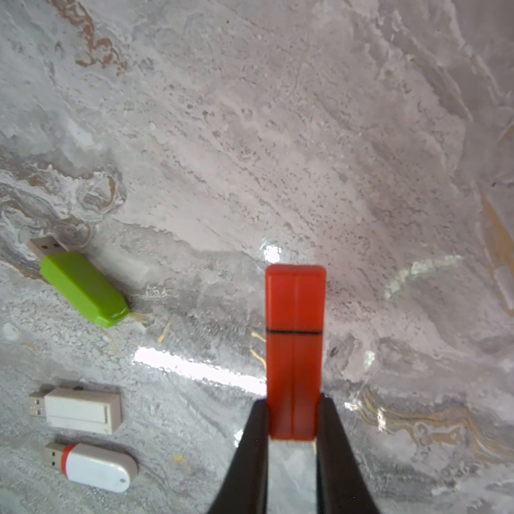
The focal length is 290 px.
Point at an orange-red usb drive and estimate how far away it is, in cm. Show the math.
Location: (296, 284)
Edges: (295, 265), (295, 439)
Size in pixels = 439 - 265 = 174 px
Actual size ≈ 5.2 cm
Depth = focal length × actual size / size in pixels = 290 × 5.2 / 174 = 8.7 cm
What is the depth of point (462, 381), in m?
0.136
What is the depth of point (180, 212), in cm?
14.4
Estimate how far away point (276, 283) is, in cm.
8.0
